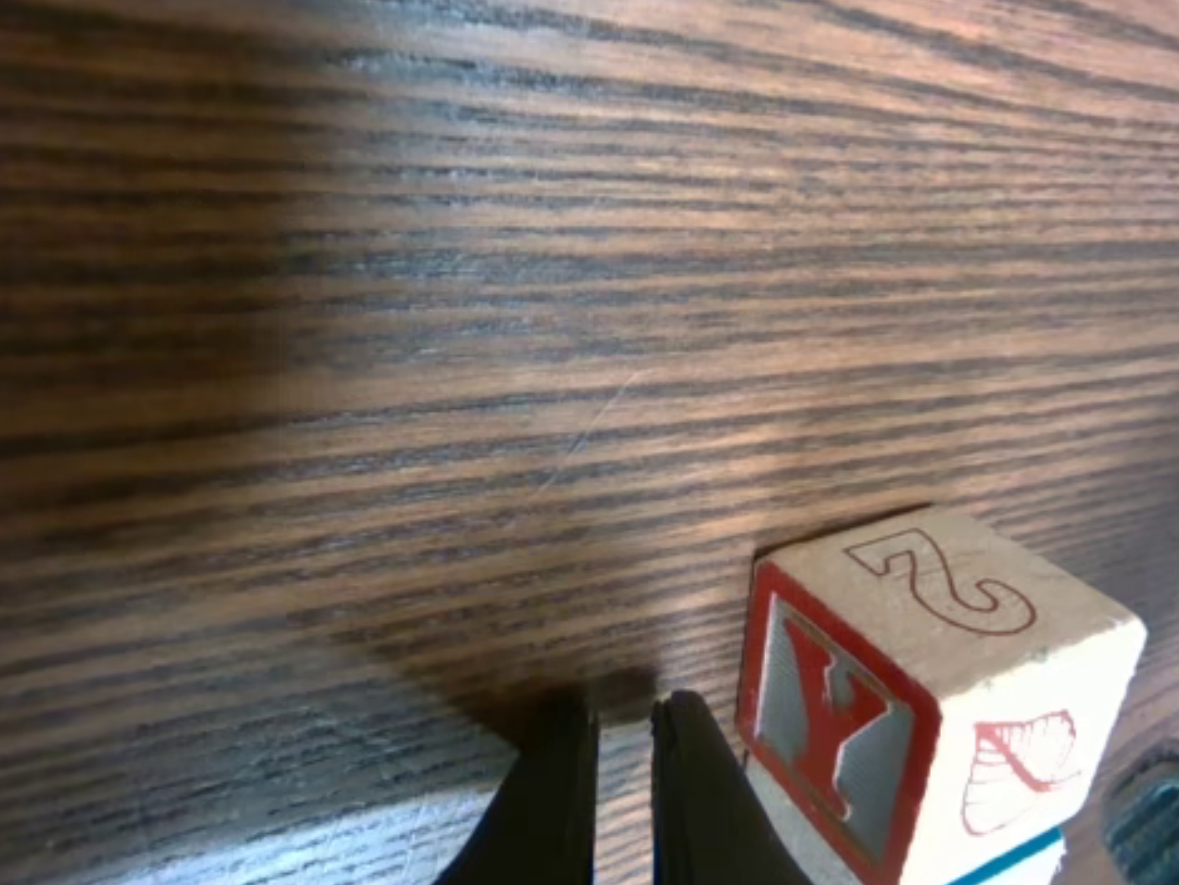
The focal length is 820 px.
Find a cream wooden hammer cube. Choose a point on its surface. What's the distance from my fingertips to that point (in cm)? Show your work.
Where the fingertips would meet: pixel (603, 736), depth ≈ 9.5 cm
Cream wooden hammer cube: pixel (941, 657), depth ≈ 8.1 cm
Ahead = object depth − fingertip depth = 8.1 − 9.5 = -1.4 cm
Right of the fingertips ≈ 3.4 cm
Down from the fingertips ≈ -1.3 cm
Total distance = √(ahead² + right² + down²) = √((-1.4)² + 3.4² + (-1.3)²) = 3.9 cm
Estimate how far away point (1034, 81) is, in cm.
8.9
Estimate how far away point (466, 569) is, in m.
0.081
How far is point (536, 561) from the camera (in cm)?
8.4
